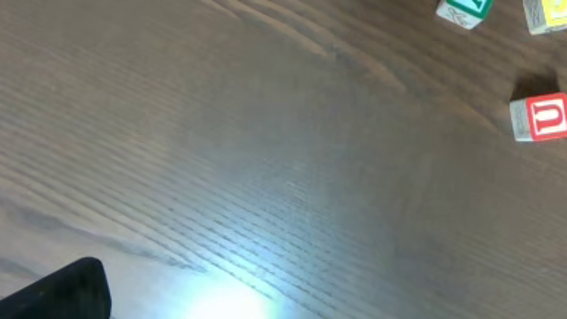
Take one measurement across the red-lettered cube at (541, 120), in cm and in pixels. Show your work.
Real size: about 3.0 cm
Edge pixels: (538, 97), (545, 139)
Size in pixels = sqrt((545 - 538)^2 + (139 - 97)^2) = 43 px
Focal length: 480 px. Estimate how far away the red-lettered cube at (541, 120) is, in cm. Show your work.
Depth = focal length * real size / size in pixels = 480 * 3.0 / 43 = 33.5 cm
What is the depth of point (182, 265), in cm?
35.1
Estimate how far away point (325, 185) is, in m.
0.35
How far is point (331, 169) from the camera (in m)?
0.36
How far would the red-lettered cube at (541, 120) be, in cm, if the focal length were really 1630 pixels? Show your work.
Depth = focal length * real size / size in pixels = 1630 * 3.0 / 43 = 113.7 cm
